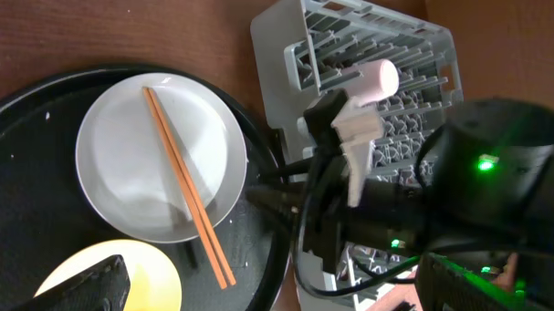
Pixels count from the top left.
Q: What left-right shift would put the TCP in line with the pale pink cup at (378, 81)? In millimetres, please. Count left as positive.
A: -157
Q: How much further along its pointing direction must the tool tip go to reach the level of the pale pink cup at (378, 81)? In millimetres, please.
A: 388
